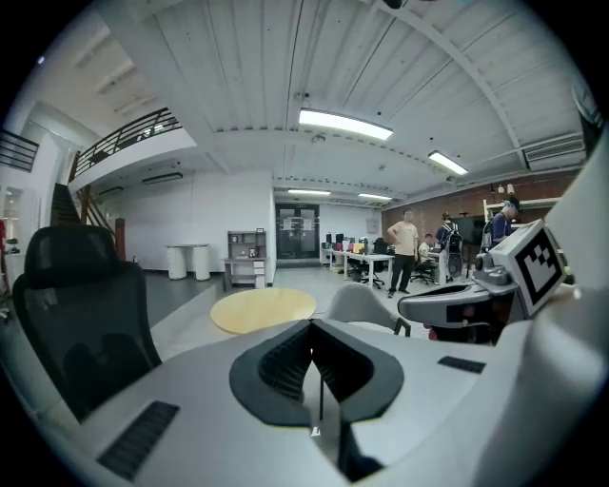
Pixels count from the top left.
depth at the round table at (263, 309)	71 centimetres
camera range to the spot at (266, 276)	314 centimetres
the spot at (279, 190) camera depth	437 centimetres
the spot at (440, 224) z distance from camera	326 centimetres
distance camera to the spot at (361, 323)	167 centimetres
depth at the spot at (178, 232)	274 centimetres
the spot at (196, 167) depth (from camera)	262 centimetres
